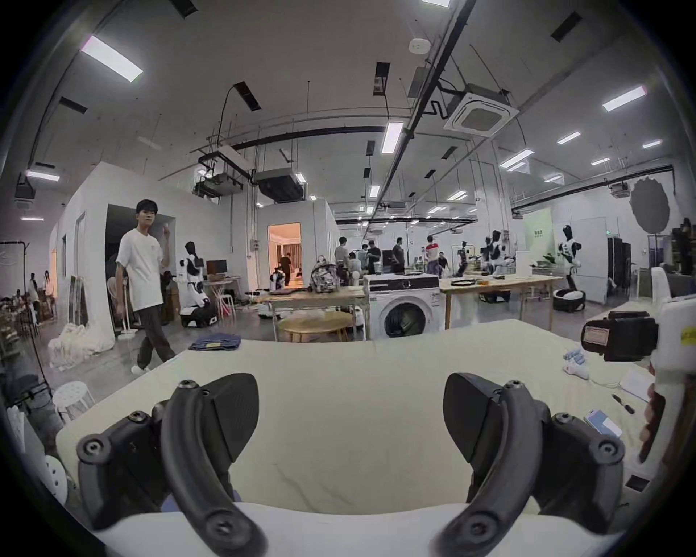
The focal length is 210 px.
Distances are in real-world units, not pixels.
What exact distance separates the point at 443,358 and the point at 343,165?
8.834m

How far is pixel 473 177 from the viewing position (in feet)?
19.704

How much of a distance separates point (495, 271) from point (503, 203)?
139.58 inches

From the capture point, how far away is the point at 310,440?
0.401m

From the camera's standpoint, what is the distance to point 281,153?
6.684 metres

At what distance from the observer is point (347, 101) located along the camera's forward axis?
4.097 m

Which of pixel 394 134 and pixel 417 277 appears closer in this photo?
pixel 417 277

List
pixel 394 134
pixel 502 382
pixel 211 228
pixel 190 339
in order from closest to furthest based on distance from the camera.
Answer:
pixel 502 382
pixel 190 339
pixel 394 134
pixel 211 228

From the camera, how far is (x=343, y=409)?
0.528 metres

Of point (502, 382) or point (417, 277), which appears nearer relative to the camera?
point (502, 382)

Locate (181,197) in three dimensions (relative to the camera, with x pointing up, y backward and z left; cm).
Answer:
(202.3, -377.7, 413.6)

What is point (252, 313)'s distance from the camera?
4253mm

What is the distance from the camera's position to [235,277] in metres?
5.134

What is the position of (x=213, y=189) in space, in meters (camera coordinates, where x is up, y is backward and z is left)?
(2.591, -4.802, 3.911)

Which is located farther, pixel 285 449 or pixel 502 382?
pixel 502 382

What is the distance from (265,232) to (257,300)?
17.783 feet

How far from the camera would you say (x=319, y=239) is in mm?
6458

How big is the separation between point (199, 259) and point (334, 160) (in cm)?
656.1

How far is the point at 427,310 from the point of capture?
62.88 inches

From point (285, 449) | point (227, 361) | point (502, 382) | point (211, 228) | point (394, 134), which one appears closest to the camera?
point (285, 449)

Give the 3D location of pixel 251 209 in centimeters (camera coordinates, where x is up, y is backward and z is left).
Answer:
(223.6, -592.1, 309.0)

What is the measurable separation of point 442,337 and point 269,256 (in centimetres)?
636.3

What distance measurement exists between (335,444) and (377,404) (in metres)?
0.193
